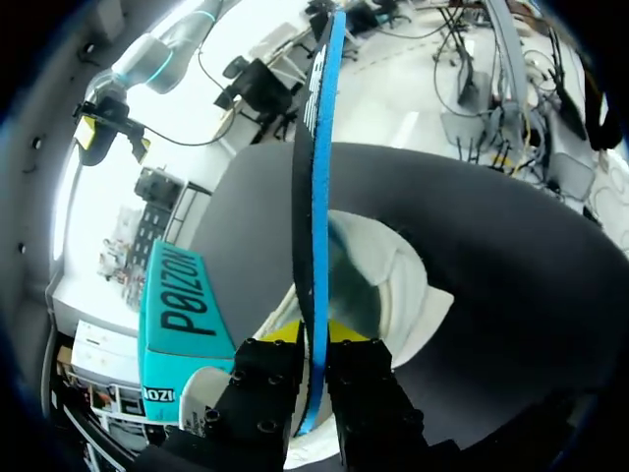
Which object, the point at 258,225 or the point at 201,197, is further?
the point at 201,197

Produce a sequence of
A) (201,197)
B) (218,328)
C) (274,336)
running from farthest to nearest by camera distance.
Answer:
(201,197) > (218,328) > (274,336)

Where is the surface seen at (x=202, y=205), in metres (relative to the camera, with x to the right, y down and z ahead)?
(-1.623, -0.528, 2.627)

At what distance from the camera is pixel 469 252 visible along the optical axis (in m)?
0.141

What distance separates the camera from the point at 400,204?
202 mm

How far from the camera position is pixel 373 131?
1.358m

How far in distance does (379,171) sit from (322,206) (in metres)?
0.186

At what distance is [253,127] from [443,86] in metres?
2.429

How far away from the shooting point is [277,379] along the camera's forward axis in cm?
6.6

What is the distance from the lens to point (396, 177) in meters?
0.215

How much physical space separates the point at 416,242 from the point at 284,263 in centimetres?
18.2

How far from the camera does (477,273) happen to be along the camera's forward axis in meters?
0.131

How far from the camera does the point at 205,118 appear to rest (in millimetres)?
2139

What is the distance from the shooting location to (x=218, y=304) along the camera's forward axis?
15.65 inches

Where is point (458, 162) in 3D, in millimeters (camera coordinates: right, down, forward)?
(148, -83, 168)

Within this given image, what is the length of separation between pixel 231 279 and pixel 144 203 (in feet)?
8.241

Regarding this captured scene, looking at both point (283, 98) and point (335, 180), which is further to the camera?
point (283, 98)
